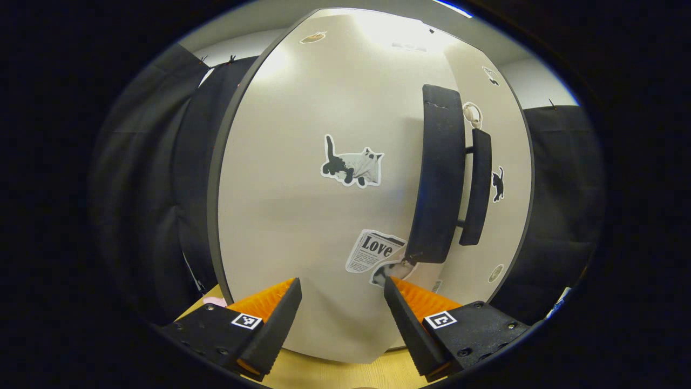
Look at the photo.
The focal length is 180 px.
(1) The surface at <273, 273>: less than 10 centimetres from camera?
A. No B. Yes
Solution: A
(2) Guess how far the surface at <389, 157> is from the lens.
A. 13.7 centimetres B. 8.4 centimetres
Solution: A
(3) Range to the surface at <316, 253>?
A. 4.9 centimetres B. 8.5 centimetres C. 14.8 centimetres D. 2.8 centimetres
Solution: C
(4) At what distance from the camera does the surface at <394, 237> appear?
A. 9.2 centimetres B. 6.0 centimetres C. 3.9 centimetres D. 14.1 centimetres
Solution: D
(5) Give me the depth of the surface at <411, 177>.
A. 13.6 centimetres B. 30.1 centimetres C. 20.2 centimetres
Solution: A
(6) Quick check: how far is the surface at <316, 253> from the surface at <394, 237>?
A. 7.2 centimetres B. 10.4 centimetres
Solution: A
